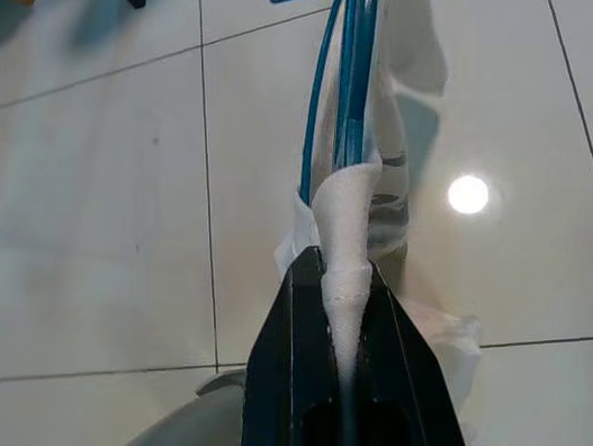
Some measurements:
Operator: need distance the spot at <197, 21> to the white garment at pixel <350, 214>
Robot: 954 mm
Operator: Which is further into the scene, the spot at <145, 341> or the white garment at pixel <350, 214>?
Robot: the spot at <145, 341>
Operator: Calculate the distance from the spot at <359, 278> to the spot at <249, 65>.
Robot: 853 mm
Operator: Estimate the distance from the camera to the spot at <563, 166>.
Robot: 677 mm
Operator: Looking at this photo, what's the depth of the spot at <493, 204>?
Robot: 693 mm
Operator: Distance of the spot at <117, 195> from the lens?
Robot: 892 mm
